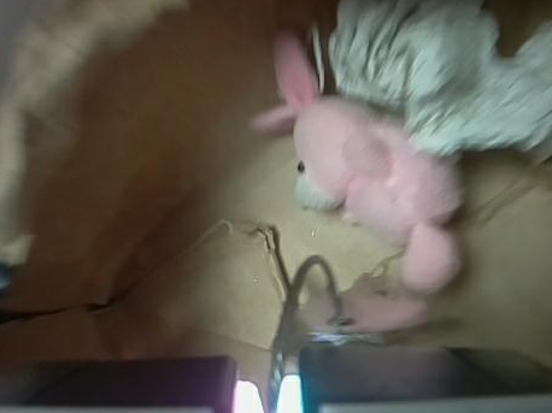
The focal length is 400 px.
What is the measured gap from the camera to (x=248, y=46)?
153mm

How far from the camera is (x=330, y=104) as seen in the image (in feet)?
0.473

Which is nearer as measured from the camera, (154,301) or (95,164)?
(95,164)

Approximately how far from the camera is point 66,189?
5.31 inches

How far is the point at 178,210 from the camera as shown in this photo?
0.630ft

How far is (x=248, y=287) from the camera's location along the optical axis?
181 mm

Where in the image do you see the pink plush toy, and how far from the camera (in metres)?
(375,178), 0.131 metres

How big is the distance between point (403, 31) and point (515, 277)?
0.094m

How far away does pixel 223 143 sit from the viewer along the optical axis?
0.181 m

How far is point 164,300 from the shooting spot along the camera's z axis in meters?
0.196

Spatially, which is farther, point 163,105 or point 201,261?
point 201,261

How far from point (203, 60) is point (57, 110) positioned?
58 mm

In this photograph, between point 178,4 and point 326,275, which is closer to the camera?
point 178,4

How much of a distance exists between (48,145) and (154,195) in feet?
0.240

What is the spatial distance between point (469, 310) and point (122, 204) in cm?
14.7

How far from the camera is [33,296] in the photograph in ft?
0.466

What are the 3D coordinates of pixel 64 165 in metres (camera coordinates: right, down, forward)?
(-0.068, -0.014, 0.125)

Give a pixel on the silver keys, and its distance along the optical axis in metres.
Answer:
(303, 298), 0.171 metres

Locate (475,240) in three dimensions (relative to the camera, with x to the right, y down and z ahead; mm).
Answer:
(75, 12, 150)
